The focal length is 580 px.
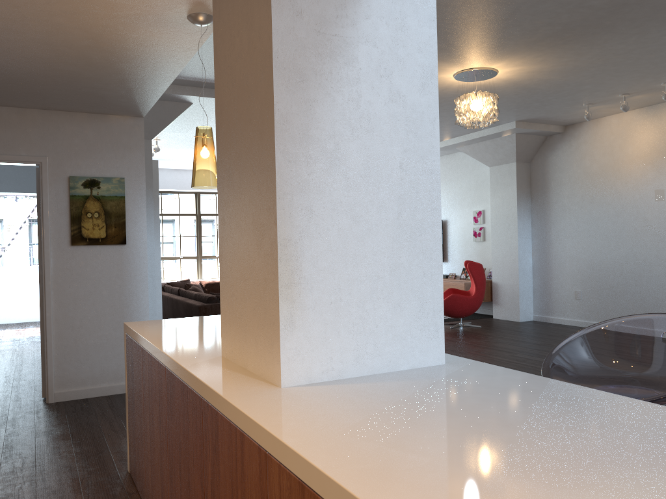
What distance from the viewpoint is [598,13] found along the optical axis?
437 centimetres

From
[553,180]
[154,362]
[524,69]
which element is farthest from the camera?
[553,180]

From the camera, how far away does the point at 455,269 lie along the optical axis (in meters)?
11.0

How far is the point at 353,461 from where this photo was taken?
1093 millimetres

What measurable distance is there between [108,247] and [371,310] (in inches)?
155

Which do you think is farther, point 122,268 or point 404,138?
point 122,268

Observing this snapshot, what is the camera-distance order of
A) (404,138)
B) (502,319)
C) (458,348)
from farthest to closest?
1. (502,319)
2. (458,348)
3. (404,138)

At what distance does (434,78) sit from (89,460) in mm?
3046

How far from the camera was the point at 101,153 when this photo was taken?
512 cm

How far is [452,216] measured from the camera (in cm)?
1102

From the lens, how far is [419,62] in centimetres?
192

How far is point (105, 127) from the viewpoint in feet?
16.9

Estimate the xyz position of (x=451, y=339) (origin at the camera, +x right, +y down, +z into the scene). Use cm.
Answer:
(157, 120, 765)

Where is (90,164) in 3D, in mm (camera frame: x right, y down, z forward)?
(-2134, -748, 5081)

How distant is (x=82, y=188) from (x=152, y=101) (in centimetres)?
103

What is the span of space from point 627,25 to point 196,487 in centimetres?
469

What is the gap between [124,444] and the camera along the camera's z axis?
3.80 meters

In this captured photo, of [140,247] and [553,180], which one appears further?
[553,180]

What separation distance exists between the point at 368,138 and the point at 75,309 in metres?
4.06

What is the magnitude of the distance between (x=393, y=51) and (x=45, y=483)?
2.95m

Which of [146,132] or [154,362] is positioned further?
[146,132]

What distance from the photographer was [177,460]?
216 cm

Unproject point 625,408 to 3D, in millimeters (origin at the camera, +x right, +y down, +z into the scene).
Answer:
(706, 384, 1393)
